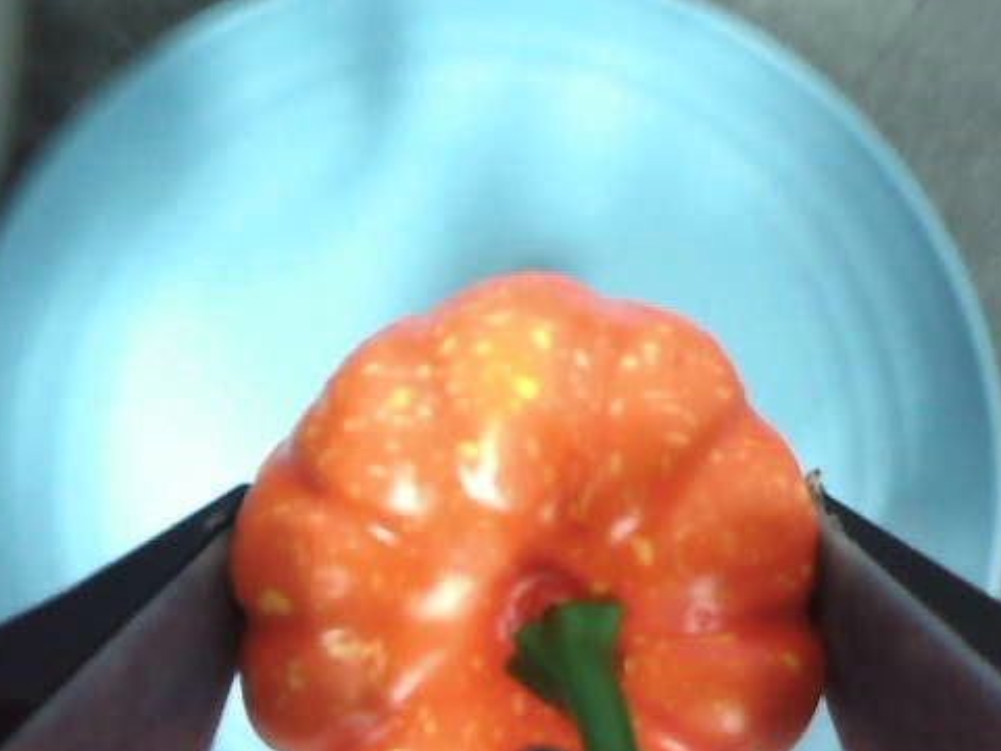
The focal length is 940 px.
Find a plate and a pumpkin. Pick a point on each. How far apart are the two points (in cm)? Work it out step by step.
Plate: pixel (138, 311), depth: about 19.7 cm
Pumpkin: pixel (530, 543), depth: about 10.2 cm
Gap in the image plane: about 8.6 cm
Depth gap = 19.7 - 10.2 = 9.5 cm
Total distance = sqrt(gap in the image plane^2 + depth gap^2) = sqrt(8.6^2 + 9.5^2) = 12.8 cm
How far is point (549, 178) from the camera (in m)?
0.207
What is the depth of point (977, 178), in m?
0.214
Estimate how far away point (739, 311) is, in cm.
20.7
